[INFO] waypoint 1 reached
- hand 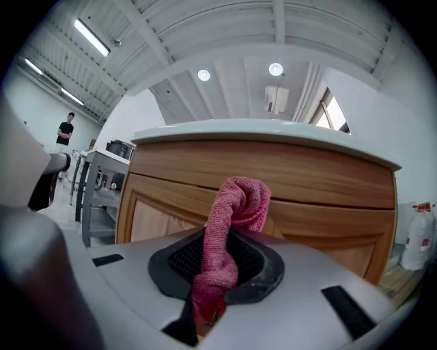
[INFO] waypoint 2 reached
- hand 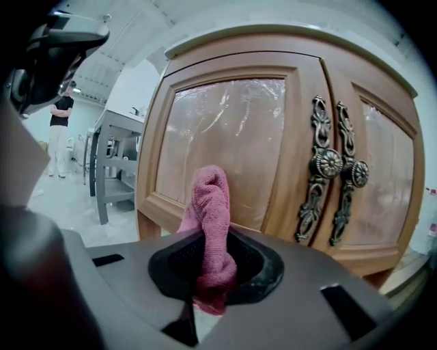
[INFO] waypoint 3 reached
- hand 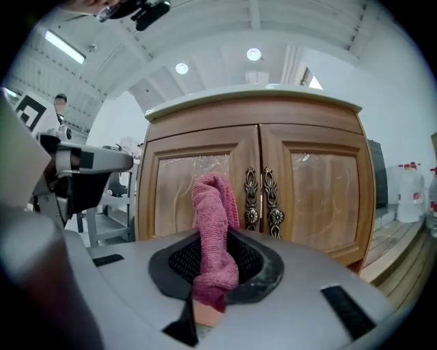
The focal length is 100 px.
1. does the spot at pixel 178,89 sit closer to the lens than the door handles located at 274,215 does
no
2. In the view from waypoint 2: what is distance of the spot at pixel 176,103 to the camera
14.9 cm from the camera.
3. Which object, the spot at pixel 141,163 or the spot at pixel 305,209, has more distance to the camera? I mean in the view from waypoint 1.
The farther one is the spot at pixel 141,163.
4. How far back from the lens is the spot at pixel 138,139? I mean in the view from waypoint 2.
The spot at pixel 138,139 sits about 183.4 cm away.
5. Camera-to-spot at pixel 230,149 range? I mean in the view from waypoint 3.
Maybe 17.8 cm.
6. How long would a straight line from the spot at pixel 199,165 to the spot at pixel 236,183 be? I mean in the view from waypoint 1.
Straight line: 6.6 cm.
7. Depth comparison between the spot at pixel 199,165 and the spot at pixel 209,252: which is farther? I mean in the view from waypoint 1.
The spot at pixel 199,165 is further away.
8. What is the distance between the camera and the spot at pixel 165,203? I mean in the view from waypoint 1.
14.7 cm or so.
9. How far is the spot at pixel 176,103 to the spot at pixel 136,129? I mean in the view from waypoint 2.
70.8 cm or so.
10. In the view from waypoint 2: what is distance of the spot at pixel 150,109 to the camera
Maybe 15.7 cm.
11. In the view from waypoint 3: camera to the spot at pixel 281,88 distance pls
I'd say 14.6 cm.
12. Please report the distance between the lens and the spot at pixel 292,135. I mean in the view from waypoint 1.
9.6 cm or so.
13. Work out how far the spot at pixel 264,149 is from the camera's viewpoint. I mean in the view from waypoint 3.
Roughly 15.8 cm.
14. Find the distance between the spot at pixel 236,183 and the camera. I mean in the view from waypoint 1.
9.5 cm or so.
